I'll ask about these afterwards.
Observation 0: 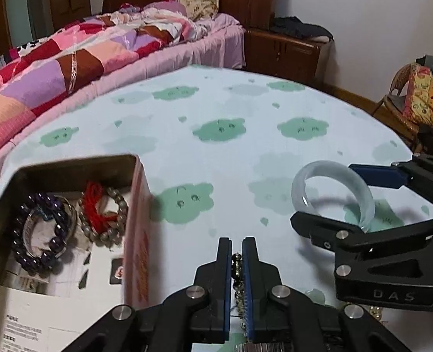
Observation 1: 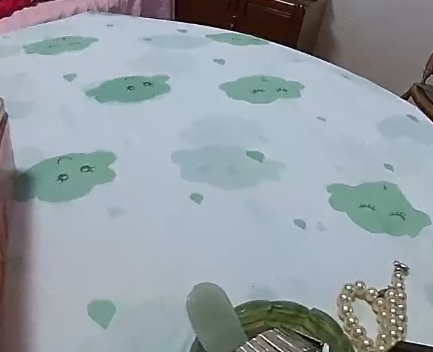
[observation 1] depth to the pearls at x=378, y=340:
0.155 m
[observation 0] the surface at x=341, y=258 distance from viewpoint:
0.102 m
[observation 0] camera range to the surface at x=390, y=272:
0.081 m
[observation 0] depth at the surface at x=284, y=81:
0.379 m
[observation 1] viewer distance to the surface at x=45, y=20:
1.023 m
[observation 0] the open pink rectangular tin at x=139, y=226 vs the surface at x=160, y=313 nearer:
the surface at x=160, y=313
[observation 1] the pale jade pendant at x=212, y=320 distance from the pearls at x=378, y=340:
0.078 m
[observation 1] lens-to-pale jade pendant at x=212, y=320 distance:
0.128 m
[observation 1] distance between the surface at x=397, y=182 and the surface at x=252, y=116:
0.111 m
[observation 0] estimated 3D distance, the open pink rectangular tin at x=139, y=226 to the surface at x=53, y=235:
0.099 m
